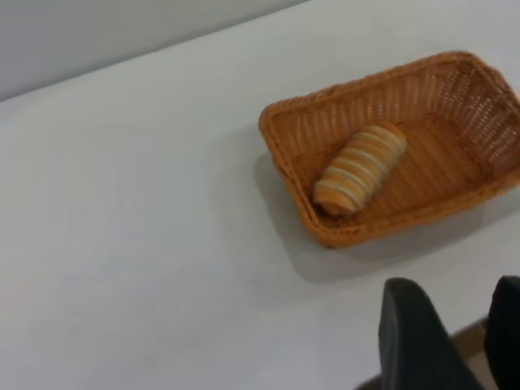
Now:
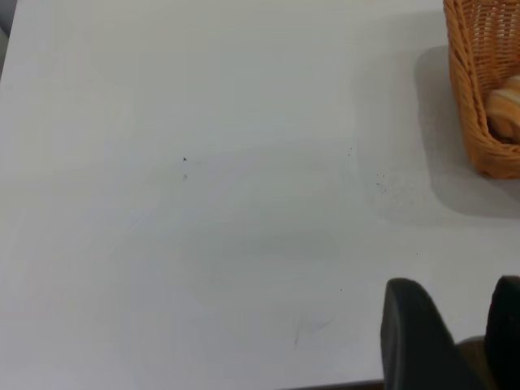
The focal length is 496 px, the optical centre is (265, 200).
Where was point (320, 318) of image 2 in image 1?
out of view
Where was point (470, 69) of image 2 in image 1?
[292, 177]
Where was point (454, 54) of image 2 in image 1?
[278, 168]
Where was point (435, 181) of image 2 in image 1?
[295, 263]
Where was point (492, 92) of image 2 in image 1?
[315, 183]
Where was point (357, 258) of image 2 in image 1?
[253, 349]
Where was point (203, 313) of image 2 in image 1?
out of view
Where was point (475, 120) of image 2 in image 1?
[307, 216]
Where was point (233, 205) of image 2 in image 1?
[134, 337]
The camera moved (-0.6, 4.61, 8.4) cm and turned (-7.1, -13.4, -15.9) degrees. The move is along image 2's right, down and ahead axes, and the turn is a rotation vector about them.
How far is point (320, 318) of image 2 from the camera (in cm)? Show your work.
In image 1: out of view, so can't triangulate
Estimated depth ≈ 42.5 cm
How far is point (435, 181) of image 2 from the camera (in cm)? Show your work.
In image 1: (295, 263)
Lens distortion: small
Corrected for the turn = (295, 263) rotated by (7.1, 13.4, 15.9) degrees = (402, 225)
Shift in y = 225 - 181 = 44 px
Pixels from centre = 225 - 200 = 25 px
Depth = (focal length · move down - pixels from centre · move ahead) / shift = (496 · 4.61 - 25 · 8.4) / 44 = (2286.56 - 210) / 44 = 2076.56 / 44 = 47.2 cm
